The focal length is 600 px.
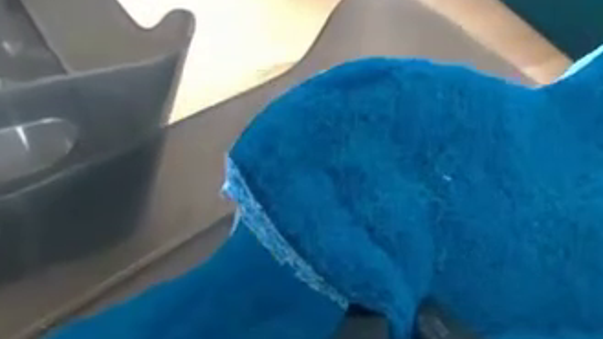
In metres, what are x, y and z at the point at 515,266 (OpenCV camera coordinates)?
(0.043, 0.019, 0.114)

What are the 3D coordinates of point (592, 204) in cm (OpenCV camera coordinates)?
(6.2, 0.7, 12.3)

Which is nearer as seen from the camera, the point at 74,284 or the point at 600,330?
the point at 600,330

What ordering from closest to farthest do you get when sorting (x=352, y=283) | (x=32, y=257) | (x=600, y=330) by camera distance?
(x=352, y=283), (x=600, y=330), (x=32, y=257)

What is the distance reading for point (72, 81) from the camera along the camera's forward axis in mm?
145

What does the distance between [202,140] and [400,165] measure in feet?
0.510

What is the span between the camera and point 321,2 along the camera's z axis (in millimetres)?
367

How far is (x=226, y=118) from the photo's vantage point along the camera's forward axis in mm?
265

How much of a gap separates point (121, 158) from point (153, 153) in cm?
1.3

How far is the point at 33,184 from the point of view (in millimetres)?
165

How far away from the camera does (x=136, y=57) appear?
0.690 ft

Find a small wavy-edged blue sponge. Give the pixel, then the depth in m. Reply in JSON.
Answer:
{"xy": [479, 228], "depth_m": 0.113}

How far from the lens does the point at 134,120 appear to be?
0.170 metres

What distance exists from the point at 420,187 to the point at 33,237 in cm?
12.2

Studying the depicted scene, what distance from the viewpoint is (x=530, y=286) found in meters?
0.115

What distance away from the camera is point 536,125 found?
0.409 ft

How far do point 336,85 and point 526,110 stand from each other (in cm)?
4.3
